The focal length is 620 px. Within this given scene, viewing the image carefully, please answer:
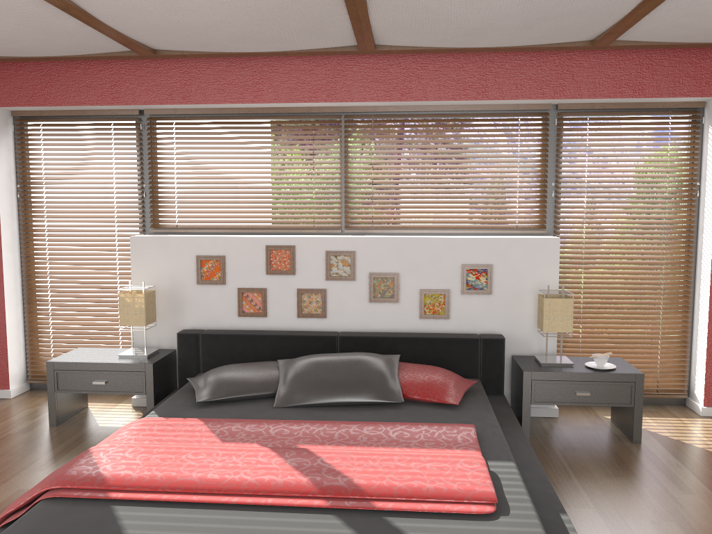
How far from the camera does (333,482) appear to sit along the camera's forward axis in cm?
233

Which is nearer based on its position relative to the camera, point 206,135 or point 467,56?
point 467,56

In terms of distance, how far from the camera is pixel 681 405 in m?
4.36

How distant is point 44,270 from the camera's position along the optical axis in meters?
4.68

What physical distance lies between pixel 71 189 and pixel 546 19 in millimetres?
3428

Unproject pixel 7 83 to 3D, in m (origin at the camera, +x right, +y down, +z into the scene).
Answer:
(-2.44, -1.28, 4.32)

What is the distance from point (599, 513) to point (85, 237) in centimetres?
387

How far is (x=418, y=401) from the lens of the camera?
345cm

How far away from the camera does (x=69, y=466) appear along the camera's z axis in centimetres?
250

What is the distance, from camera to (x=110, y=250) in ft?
14.9

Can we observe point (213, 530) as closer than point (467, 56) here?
Yes

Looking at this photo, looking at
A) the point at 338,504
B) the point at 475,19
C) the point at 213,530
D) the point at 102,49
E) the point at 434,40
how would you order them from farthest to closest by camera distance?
the point at 102,49 → the point at 434,40 → the point at 475,19 → the point at 338,504 → the point at 213,530

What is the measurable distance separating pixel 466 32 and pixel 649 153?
175 cm

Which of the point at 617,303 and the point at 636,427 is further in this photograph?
the point at 617,303

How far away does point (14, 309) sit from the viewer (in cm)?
458

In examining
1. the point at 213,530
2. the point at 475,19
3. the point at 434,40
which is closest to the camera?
the point at 213,530

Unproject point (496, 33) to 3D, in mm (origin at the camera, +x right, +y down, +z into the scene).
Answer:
(750, -1249, 3302)

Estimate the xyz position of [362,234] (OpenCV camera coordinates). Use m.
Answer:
(0.05, -0.23, 4.43)

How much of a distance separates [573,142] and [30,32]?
11.2ft

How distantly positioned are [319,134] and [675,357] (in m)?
2.96

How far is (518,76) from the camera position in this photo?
404 centimetres

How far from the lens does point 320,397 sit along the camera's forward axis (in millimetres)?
3363

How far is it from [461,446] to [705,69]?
296cm
